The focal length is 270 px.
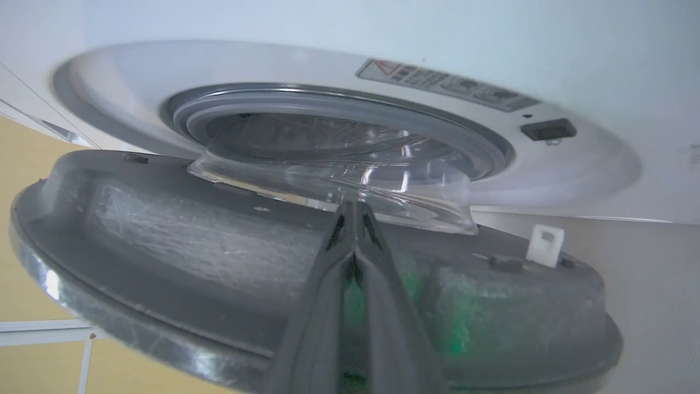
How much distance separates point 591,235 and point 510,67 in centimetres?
58.6

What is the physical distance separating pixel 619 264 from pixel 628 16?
0.590 metres

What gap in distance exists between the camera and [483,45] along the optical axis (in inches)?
2.84

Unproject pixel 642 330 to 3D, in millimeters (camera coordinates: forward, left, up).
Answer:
(413, -483, -224)

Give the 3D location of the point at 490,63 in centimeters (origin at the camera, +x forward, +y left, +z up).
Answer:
(7.5, -4.0, 3.7)

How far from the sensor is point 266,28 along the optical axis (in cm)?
7.7

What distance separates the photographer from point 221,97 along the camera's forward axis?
161 mm

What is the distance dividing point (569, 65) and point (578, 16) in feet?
0.063

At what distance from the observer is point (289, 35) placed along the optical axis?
0.258 feet

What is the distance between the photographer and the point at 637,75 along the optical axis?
75 mm

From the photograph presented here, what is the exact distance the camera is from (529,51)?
7.2 cm

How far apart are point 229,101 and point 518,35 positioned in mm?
148

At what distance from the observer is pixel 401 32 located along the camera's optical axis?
0.072m

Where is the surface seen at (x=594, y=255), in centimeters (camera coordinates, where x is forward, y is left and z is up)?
(47.8, -44.9, -11.2)

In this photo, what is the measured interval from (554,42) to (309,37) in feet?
0.220

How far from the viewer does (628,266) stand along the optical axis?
441 mm

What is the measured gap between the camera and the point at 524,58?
0.245 ft
